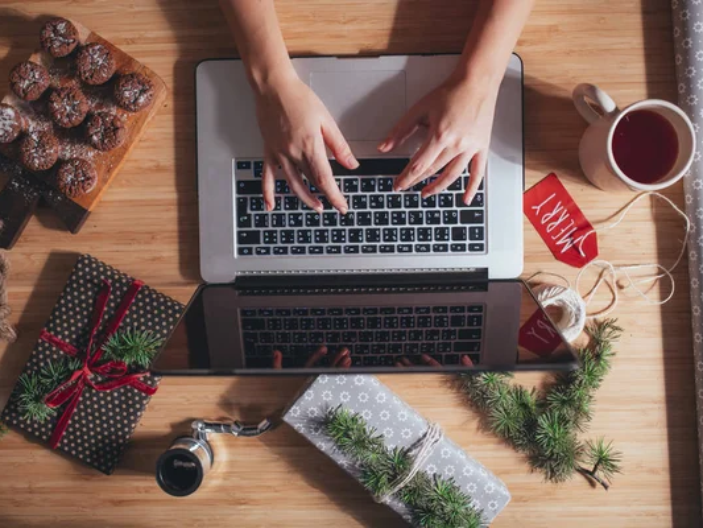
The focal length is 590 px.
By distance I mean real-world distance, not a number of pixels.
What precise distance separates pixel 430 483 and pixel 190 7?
82 centimetres

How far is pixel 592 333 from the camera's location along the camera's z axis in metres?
0.92

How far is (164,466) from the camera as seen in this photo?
2.93 feet

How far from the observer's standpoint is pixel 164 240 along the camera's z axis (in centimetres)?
94

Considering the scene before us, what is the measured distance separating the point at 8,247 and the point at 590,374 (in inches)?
36.8

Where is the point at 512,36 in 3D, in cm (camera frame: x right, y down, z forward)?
(23, -32, 84)

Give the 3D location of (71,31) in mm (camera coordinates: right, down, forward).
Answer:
(-428, -356, 902)

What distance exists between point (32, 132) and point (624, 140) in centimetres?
89

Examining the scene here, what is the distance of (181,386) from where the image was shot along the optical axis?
0.94 m

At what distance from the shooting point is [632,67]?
914 millimetres

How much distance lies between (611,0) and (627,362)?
563mm

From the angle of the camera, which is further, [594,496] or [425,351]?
[594,496]

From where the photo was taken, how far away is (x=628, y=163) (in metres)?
0.85

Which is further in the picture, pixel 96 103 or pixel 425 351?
pixel 96 103

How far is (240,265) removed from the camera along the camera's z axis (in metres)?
0.88

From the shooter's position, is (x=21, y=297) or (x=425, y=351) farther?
(x=21, y=297)

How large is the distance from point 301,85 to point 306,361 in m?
0.39

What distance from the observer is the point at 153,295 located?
93 cm

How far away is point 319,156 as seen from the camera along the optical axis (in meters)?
0.83

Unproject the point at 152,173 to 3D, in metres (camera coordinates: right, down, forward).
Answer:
(-0.32, -0.14, 0.94)

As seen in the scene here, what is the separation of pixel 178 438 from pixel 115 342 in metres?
0.18
